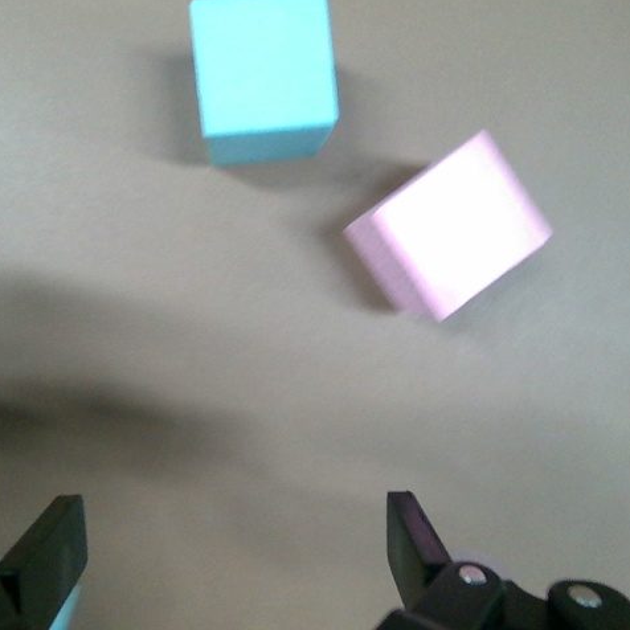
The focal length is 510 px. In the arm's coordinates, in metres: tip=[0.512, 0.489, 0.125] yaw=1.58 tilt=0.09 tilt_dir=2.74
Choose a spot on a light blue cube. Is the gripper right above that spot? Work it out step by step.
Light blue cube: pixel (261, 46)
Spot straight below the gripper: (242, 412)
Error right in the image ≈ 0.013 m
Error up in the image ≈ 0.174 m
Image right, in the arm's axes = (cos(yaw), sin(yaw)) = (cos(1.58), sin(1.58)) = (-0.009, 1.000)
Image up, in the arm's axes = (-sin(yaw), cos(yaw)) = (-1.000, -0.009)
Move = error right · image right + error up · image up = 0.013 · (-0.009, 1.000) + 0.174 · (-1.000, -0.009) = (-0.174, 0.011) m
New position = tip + move = (0.512, 0.489) + (-0.174, 0.011) = (0.338, 0.500) m
Distance to move = √((-0.174)² + 0.011²) = 0.174 m
Lined up (within 0.02 m)? 0.174 ≥ 0.02, so no
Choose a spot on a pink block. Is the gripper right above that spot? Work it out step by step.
Pink block: pixel (463, 220)
Spot straight below the gripper: (242, 412)
Error right in the image ≈ 0.103 m
Error up in the image ≈ 0.098 m
Image right, in the arm's axes = (cos(yaw), sin(yaw)) = (cos(1.58), sin(1.58)) = (-0.009, 1.000)
Image up, in the arm's axes = (-sin(yaw), cos(yaw)) = (-1.000, -0.009)
Move = error right · image right + error up · image up = 0.103 · (-0.009, 1.000) + 0.098 · (-1.000, -0.009) = (-0.099, 0.102) m
New position = tip + move = (0.512, 0.489) + (-0.099, 0.102) = (0.413, 0.591) m
Distance to move = √((-0.099)² + 0.102²) = 0.142 m
Lined up (within 0.02 m)? 0.142 ≥ 0.02, so no
